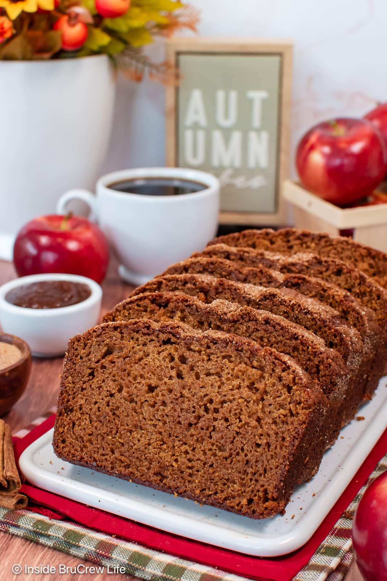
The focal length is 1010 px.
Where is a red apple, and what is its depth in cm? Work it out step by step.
Pixel: (61, 247)
Opposite edges: (14, 244), (108, 251)
Apparent span = √((108 − 14)² + (251 − 244)²) = 94 px
True span ≈ 7.1 cm
Distance = focal length × true span / apparent span = 1010 × 7.1 / 94 = 76.3 cm
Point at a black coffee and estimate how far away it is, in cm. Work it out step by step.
Pixel: (158, 187)
Opposite edges: (108, 186), (206, 187)
Apparent span = √((206 − 108)² + (187 − 186)²) = 98 px
True span ≈ 7.8 cm
Distance = focal length × true span / apparent span = 1010 × 7.8 / 98 = 80.4 cm
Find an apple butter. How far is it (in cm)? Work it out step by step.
Pixel: (49, 294)
Opposite edges: (5, 297), (90, 291)
Apparent span = √((90 − 5)² + (297 − 291)²) = 85 px
True span ≈ 5.9 cm
Distance = focal length × true span / apparent span = 1010 × 5.9 / 85 = 70.1 cm
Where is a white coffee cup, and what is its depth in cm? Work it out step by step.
Pixel: (152, 219)
Opposite edges: (58, 212), (217, 219)
Apparent span = √((217 − 58)² + (219 − 212)²) = 159 px
True span ≈ 12.2 cm
Distance = focal length × true span / apparent span = 1010 × 12.2 / 159 = 77.5 cm
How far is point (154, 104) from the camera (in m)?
0.897
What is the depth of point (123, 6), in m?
0.753
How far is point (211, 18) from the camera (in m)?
0.857
